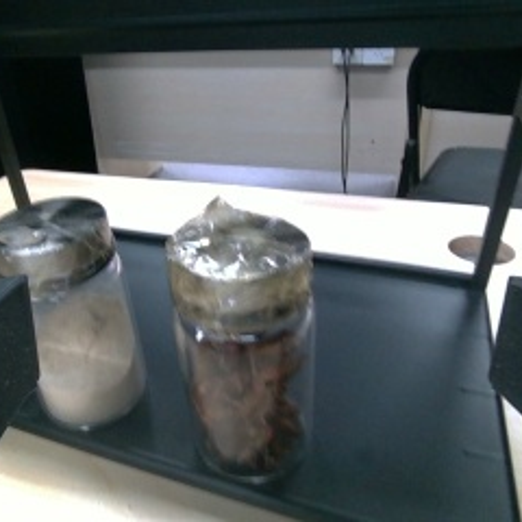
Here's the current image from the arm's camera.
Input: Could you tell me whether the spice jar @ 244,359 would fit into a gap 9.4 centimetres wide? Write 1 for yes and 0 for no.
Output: 1
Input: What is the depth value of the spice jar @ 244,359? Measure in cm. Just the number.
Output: 19.4
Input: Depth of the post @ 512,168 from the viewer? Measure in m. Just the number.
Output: 0.279
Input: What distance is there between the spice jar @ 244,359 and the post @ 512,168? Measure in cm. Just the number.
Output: 20.8
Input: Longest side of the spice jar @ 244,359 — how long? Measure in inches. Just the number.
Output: 5.2
